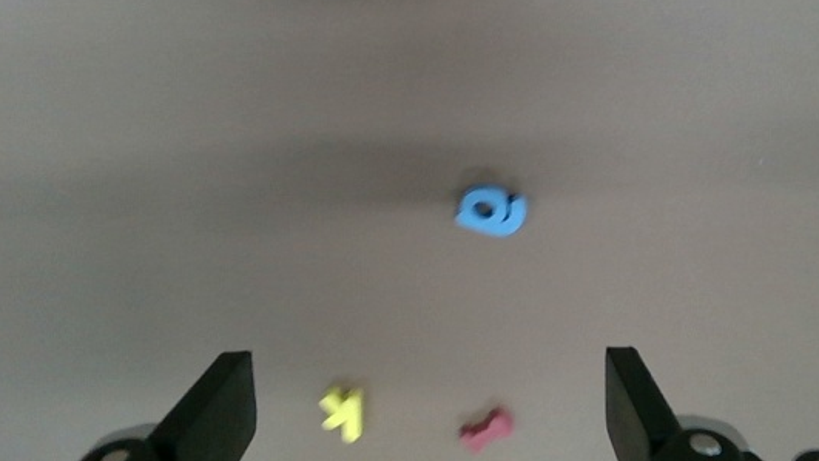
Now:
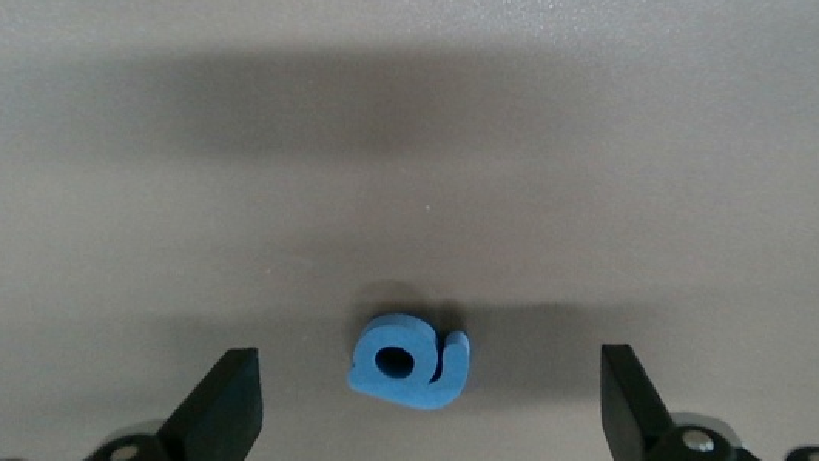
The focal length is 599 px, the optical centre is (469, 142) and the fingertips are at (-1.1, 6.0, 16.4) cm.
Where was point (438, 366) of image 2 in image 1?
[508, 212]
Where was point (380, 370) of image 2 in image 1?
[475, 215]
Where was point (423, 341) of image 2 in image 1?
[500, 198]
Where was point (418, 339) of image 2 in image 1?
[497, 197]
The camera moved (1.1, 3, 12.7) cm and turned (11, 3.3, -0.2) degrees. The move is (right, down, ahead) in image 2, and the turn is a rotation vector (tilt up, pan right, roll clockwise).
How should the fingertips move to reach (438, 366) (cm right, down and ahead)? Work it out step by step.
Same point in image 1: (508, 212)
Lens distortion: small
Without the rotation = (508, 212) rotated by (-11, -3.3, 0.2) degrees = (474, 333)
Parallax in x = 474 - 438 = 36 px
Pixels from centre = 474 - 469 = 5 px
Depth = (focal length × move right - pixels from centre × move ahead) / parallax = (599 × 1.1 - 5 × 12.7) / 36 = (658.9 - 63.5) / 36 = 595.4 / 36 = 16.5 cm
Right of the camera = (x - centre x) × depth / focal length = (438 - 469) × 16.5 / 599 = -0.9 cm
Down from the camera = (y - centre y) × depth / focal length = (366 - 142) × 16.5 / 599 = 6.2 cm
Offset = (right, down, depth) - fingertips = (-0.9, 6.2, 16.5) - (-1.1, 6.0, 16.4) = (0.2, 0.2, 0.1) cm
Is that point where the fingertips would close? yes
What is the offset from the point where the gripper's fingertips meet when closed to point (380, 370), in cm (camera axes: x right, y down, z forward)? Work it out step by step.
Same point in image 1: (475, 215)
Lens distortion: small
Without the rotation = (475, 215) rotated by (-11, -3.3, 0.2) degrees = (439, 336)
Parallax in x = 439 - 380 = 59 px
Pixels from centre = 439 - 469 = -30 px
Depth = (focal length × move right - pixels from centre × move ahead) / parallax = (599 × 1.1 - (-30) × 12.7) / 59 = (658.9 - (-381)) / 59 = 1039.9 / 59 = 17.6 cm
Right of the camera = (x - centre x) × depth / focal length = (380 - 469) × 17.6 / 599 = -2.6 cm
Down from the camera = (y - centre y) × depth / focal length = (370 - 142) × 17.6 / 599 = 6.7 cm
Offset = (right, down, depth) - fingertips = (-2.6, 6.7, 17.6) - (-1.1, 6.0, 16.4) = (-1.5, 0.7, 1.2) cm
Is that point where the fingertips would close? maybe
